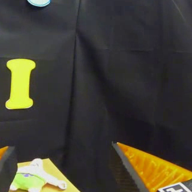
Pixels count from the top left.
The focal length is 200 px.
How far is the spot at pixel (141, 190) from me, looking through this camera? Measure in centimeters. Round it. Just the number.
9
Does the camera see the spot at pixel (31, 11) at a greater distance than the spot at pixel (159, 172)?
yes
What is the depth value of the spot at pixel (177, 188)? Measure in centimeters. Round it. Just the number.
8
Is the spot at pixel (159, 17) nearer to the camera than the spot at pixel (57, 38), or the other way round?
spot at pixel (159, 17)
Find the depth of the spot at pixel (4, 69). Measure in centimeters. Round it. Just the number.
96
